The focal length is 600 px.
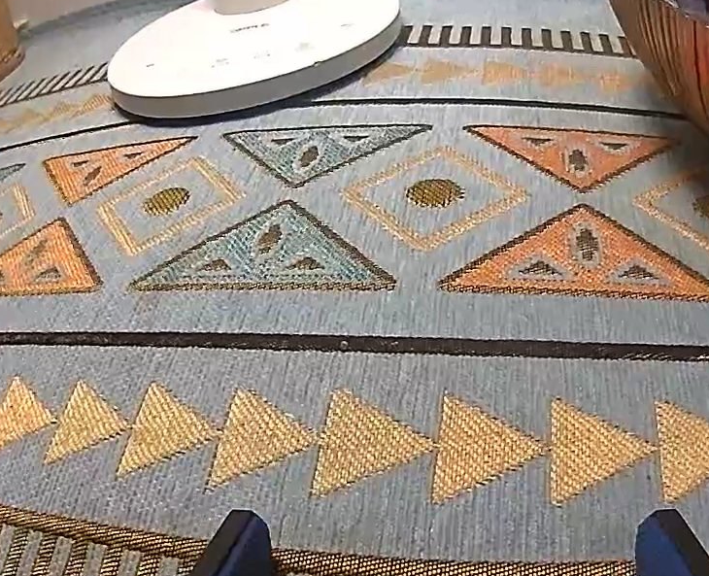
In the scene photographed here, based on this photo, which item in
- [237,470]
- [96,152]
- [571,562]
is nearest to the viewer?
[571,562]

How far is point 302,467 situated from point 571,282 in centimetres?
9.2

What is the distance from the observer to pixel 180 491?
136mm

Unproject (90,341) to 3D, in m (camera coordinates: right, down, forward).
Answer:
(-0.084, 0.015, 0.176)

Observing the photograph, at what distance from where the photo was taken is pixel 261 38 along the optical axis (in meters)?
0.281

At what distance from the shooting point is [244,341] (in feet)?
0.547

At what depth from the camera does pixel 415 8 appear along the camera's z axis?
1.073ft

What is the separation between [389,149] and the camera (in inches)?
8.78

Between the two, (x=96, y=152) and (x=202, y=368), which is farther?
(x=96, y=152)

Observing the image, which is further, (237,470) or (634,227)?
(634,227)

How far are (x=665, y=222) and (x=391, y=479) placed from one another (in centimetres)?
12.5

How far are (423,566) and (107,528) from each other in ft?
0.258

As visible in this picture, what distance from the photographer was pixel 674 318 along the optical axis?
15.2cm

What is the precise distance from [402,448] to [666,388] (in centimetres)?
7.0

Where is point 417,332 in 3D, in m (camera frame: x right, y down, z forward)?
(0.017, 0.012, 0.160)

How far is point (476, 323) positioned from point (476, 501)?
2.05 inches

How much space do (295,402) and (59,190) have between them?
0.551 ft

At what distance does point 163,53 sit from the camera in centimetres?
28.9

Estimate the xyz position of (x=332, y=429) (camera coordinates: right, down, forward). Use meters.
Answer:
(-0.006, 0.034, 0.143)

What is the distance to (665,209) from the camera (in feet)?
0.604

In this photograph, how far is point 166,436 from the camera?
0.148 meters

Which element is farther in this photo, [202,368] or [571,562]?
[202,368]

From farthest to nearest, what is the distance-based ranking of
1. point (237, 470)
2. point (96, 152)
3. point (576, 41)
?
point (576, 41) > point (96, 152) > point (237, 470)
